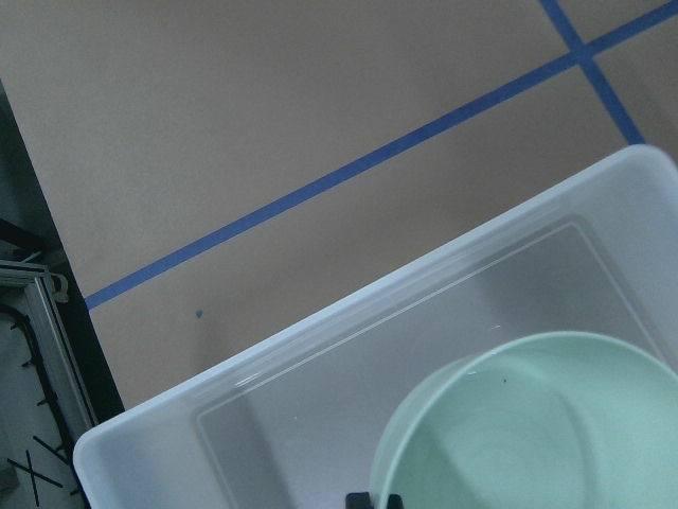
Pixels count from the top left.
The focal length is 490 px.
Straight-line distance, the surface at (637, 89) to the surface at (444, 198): 0.139 meters.
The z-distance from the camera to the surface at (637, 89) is 0.313 meters.
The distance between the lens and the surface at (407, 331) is 0.321 meters.
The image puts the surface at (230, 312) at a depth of 0.344 meters.
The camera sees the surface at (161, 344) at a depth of 0.350 meters.
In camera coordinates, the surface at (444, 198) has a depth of 0.327 meters.
